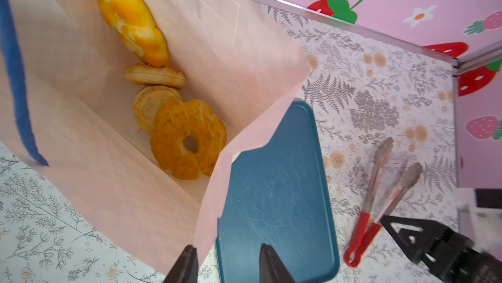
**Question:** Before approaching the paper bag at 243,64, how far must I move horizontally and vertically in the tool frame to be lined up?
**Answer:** Right 1.3 centimeters; up 7.2 centimeters.

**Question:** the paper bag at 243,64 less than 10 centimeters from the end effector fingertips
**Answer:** No.

